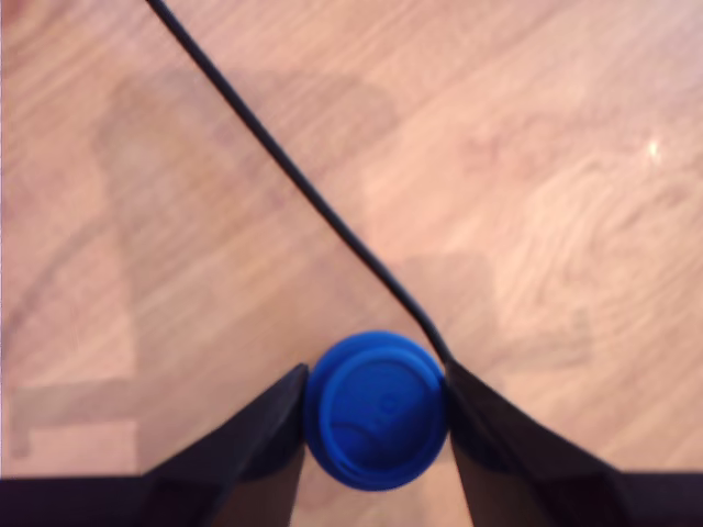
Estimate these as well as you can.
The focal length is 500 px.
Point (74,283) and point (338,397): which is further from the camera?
point (74,283)

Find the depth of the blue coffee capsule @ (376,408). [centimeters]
10.9 centimetres

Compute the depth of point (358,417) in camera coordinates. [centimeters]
10.8 centimetres

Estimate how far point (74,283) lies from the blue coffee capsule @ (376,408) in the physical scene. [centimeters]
10.7 centimetres

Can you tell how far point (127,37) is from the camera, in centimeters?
16.6 centimetres

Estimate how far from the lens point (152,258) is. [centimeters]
16.1 centimetres

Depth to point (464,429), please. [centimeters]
10.8 centimetres

